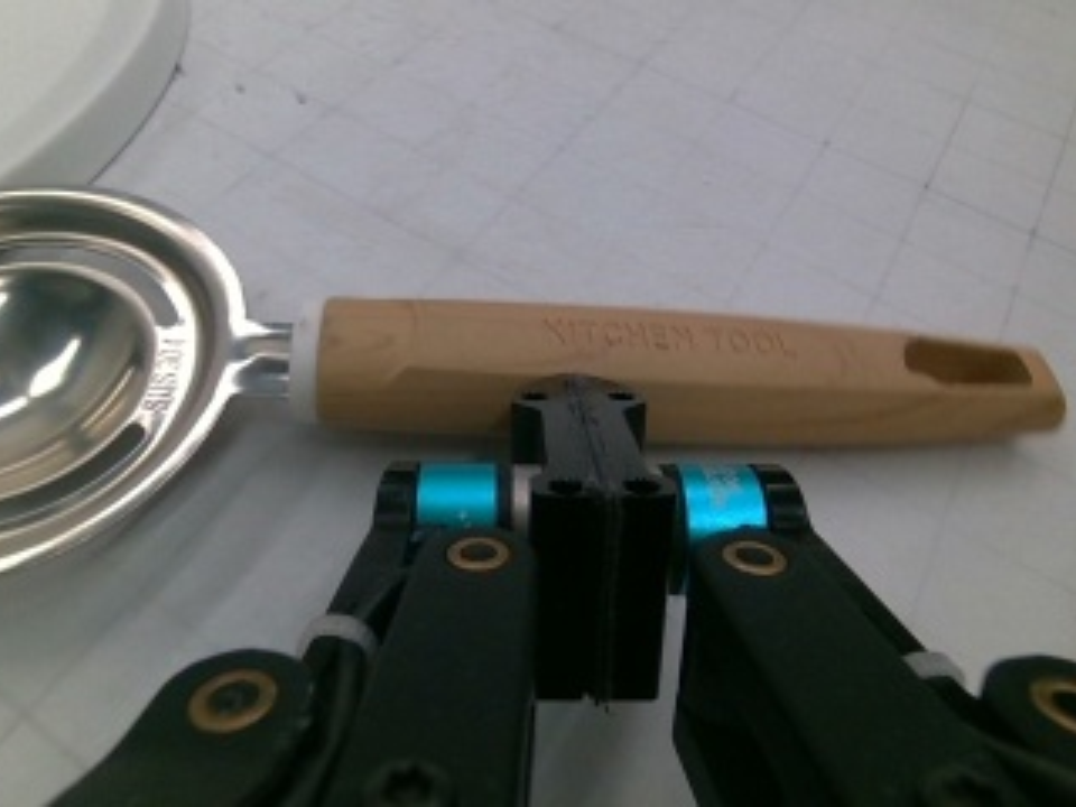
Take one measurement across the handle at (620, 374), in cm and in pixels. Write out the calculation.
Physical size ≈ 12.4 cm
Opposite edges: (294, 359), (1063, 396)
Size in pixels = √((1063 - 294)² + (396 - 359)²) = 770 px
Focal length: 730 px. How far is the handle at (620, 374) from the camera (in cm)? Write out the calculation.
Distance = focal length · physical size / size in pixels = 730 · 12.4 / 770 = 11.8 cm
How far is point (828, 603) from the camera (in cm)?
6.2
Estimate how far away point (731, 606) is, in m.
0.062
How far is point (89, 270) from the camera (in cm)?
12.2
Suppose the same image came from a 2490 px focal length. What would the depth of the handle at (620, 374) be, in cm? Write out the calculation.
Distance = focal length · physical size / size in pixels = 2490 · 12.4 / 770 = 40.1 cm
